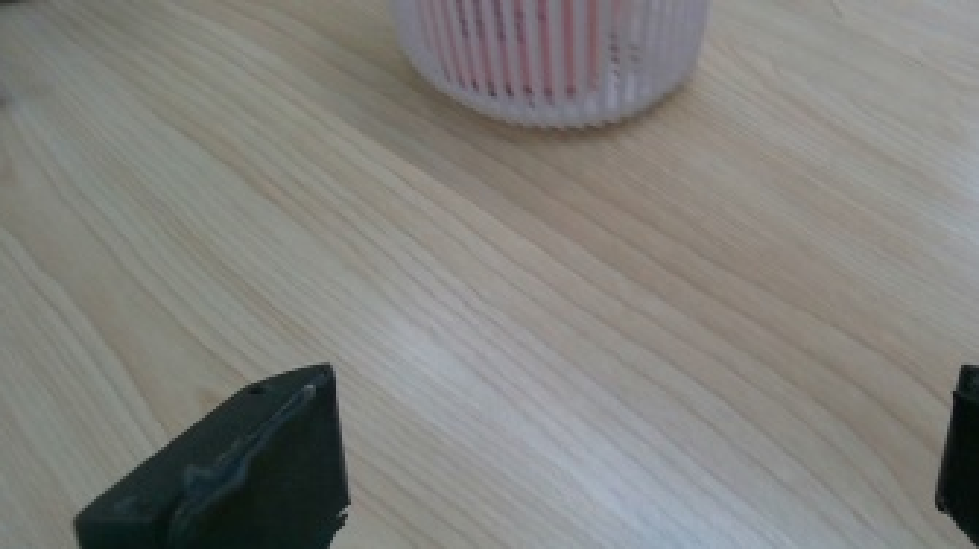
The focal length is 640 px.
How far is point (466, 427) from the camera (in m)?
0.170
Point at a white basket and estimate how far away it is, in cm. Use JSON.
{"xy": [600, 56], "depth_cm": 20.3}
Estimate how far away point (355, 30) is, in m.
0.277
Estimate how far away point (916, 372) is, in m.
0.175
